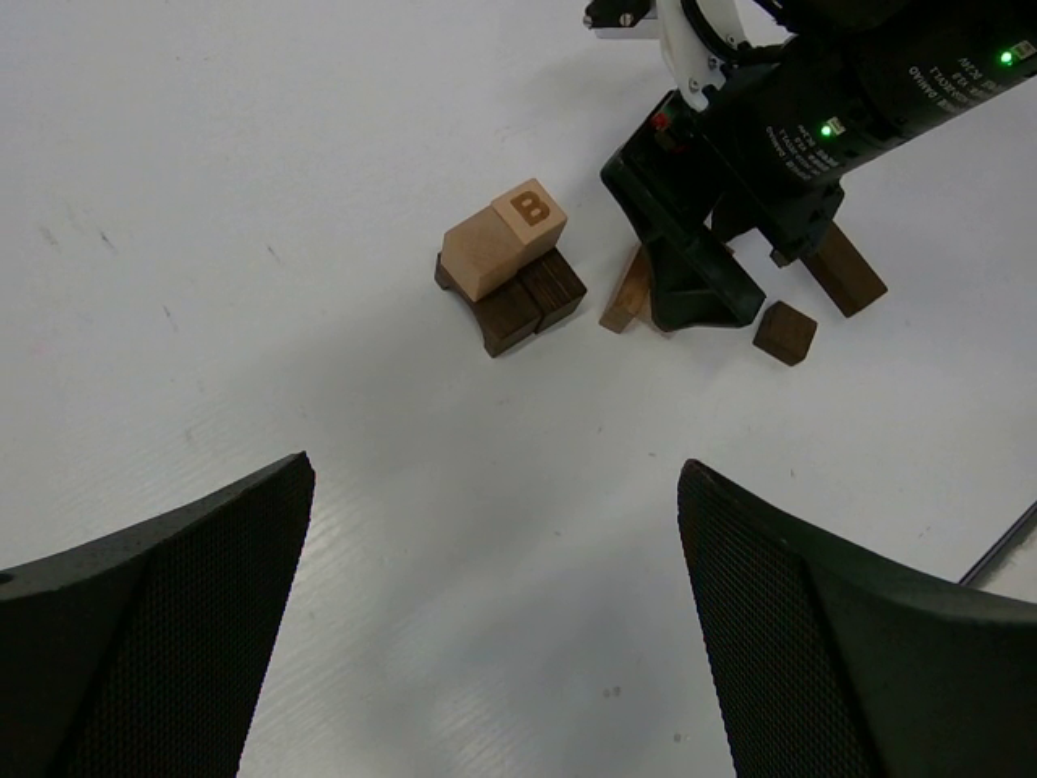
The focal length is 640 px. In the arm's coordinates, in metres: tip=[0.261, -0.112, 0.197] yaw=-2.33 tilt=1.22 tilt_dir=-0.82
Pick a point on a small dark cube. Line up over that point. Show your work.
Small dark cube: at (786, 331)
Spot straight below the gripper: (443, 547)
Offset right in the image ≈ 0.203 m
Offset up in the image ≈ 0.133 m
Image right, in the arm's axes = (cos(yaw), sin(yaw)) = (cos(-2.33), sin(-2.33)) = (-0.688, -0.725)
Image up, in the arm's axes = (-sin(yaw), cos(yaw)) = (0.725, -0.688)
Move = offset right · image right + offset up · image up = 0.203 · (-0.688, -0.725) + 0.133 · (0.725, -0.688) = (-0.043, -0.239) m
Target = tip + move = (0.261, -0.112) + (-0.043, -0.239) = (0.218, -0.351) m
Distance to move = √((-0.043)² + (-0.239)²) = 0.243 m
Lined up to begin with (within 0.02 m)? 0.243 ≥ 0.02, so no
